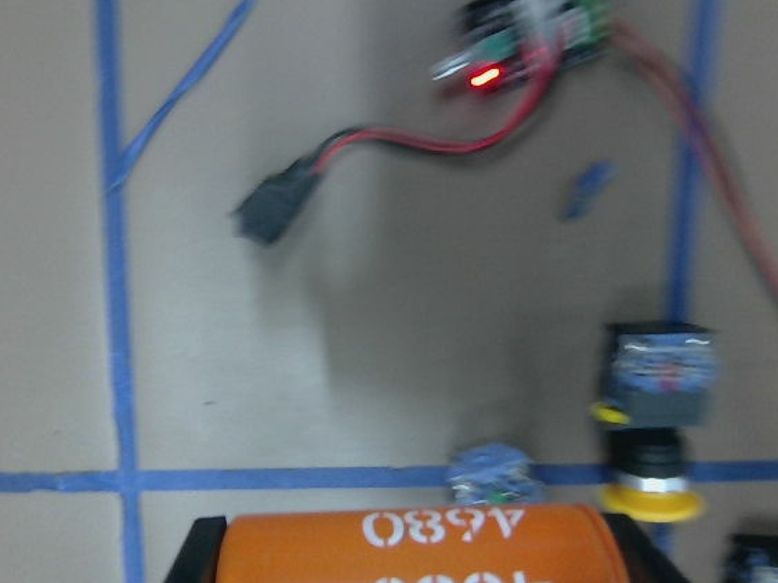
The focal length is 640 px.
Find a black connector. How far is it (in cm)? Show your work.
Position in the image: (278, 198)
Edges: (244, 235), (312, 168)
Span in pixels = sqrt((312 - 244)^2 + (235 - 168)^2) = 95 px
True span ≈ 3.8 cm
Depth = focal length * true span / span in pixels = 640 * 3.8 / 95 = 25.6 cm
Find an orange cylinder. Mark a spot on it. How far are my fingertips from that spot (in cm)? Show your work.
Where the fingertips would meet: at (407, 533), depth ≈ 16.0 cm
Orange cylinder: at (462, 569), depth ≈ 12.3 cm
Ahead = object depth - fingertip depth = 12.3 - 16.0 = -3.7 cm
Right of the fingertips ≈ 0.8 cm
Down from the fingertips ≈ -0.7 cm
Straight-line distance = sqrt(ahead^2 + right^2 + down^2) = sqrt((-3.7)^2 + 0.8^2 + (-0.7)^2) = 3.8 cm
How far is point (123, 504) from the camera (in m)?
0.292
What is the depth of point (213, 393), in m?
0.284
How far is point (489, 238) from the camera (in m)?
0.272
